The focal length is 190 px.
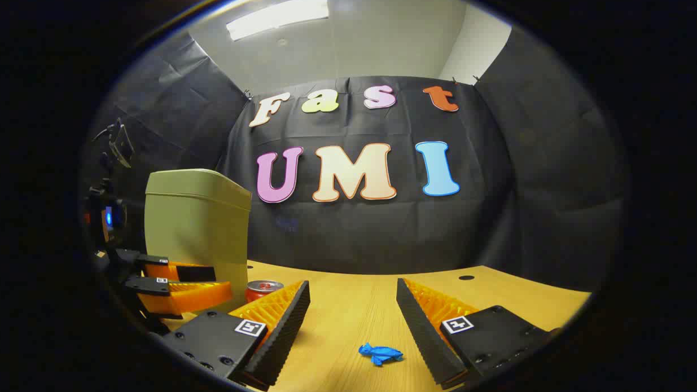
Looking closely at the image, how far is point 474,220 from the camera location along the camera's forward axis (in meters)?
0.631

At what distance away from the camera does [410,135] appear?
799 millimetres

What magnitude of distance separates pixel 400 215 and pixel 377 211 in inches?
3.86

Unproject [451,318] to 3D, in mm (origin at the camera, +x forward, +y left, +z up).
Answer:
(65, -58, -79)

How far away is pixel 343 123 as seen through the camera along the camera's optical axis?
912mm

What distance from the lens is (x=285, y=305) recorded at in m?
0.092

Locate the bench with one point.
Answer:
(527,300)

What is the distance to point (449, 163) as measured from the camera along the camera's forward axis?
714mm

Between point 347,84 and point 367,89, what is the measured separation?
169mm

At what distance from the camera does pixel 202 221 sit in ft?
0.677

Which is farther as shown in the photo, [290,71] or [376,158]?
[290,71]

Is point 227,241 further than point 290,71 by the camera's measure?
No

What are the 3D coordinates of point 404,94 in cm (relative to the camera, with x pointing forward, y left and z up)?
(89.1, -33.4, 71.1)

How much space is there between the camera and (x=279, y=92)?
3.862ft

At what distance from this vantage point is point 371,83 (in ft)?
3.206

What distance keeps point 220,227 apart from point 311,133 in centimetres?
84.0

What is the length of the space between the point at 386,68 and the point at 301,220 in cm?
182.6

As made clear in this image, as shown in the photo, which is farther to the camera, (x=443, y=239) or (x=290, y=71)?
(x=290, y=71)
